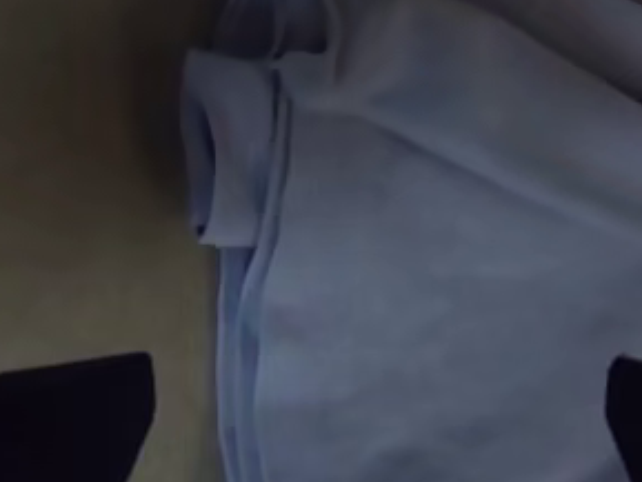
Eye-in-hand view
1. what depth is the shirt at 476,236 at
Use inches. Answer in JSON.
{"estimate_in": 8.0}
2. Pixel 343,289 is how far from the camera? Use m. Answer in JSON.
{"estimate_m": 0.182}
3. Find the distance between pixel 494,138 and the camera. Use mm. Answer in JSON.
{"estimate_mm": 197}
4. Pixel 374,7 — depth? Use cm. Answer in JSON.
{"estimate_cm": 17.6}
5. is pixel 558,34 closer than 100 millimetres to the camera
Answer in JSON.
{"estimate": false}
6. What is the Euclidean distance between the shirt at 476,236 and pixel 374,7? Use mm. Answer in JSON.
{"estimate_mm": 68}
